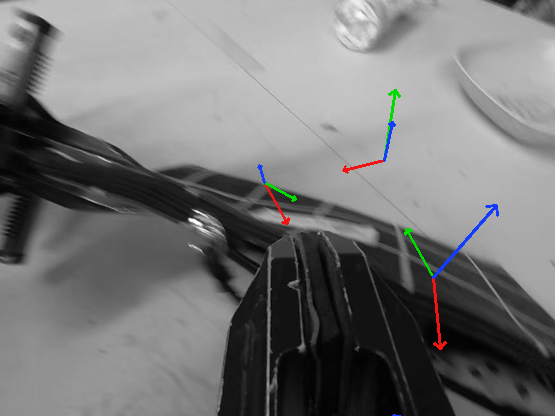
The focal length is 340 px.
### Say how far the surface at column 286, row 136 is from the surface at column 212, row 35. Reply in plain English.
distance from the surface at column 286, row 136 to the surface at column 212, row 35 is roughly 0.204 m

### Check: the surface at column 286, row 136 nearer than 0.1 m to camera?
Nope

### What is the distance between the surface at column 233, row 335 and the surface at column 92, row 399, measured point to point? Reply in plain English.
The vector from the surface at column 233, row 335 to the surface at column 92, row 399 has a length of 0.149 m.

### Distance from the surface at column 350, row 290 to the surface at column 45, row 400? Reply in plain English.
The vector from the surface at column 45, row 400 to the surface at column 350, row 290 has a length of 0.177 m.

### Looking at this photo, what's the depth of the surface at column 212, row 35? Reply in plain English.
From the viewpoint of this photo, the surface at column 212, row 35 is 0.406 m away.

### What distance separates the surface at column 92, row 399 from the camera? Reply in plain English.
The range from the camera to the surface at column 92, row 399 is 0.165 m.

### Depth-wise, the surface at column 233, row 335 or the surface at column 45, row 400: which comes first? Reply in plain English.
The surface at column 233, row 335 and the surface at column 45, row 400 differ in depth, and the closer of them is the surface at column 233, row 335.

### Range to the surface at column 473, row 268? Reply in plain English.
In camera coordinates, the surface at column 473, row 268 has a depth of 0.167 m.

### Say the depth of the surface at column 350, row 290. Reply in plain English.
The picture puts the surface at column 350, row 290 at a depth of 0.065 m.

